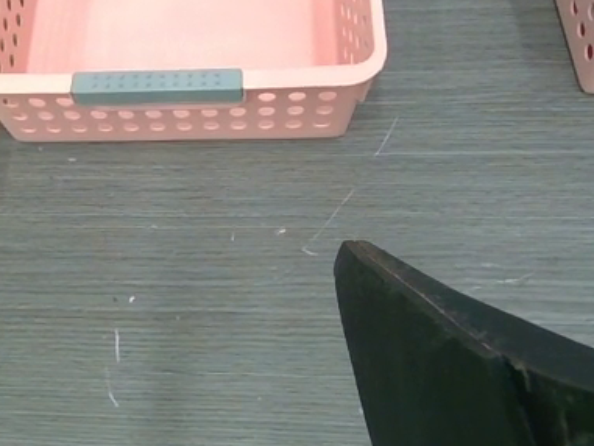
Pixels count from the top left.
(1) What is the depth value of point x=307, y=156, in millimetres? A rough figure will do. Digits only.
Solution: 384
(2) Estimate the real-world distance between point x=231, y=100 and point x=515, y=184. Answer in millimetres. A rough figure will do. Digits only.
Solution: 165
(3) Tell me the distance from the viewpoint to point x=373, y=50. Answer in millimetres. A rough figure will do. Digits only.
Solution: 312
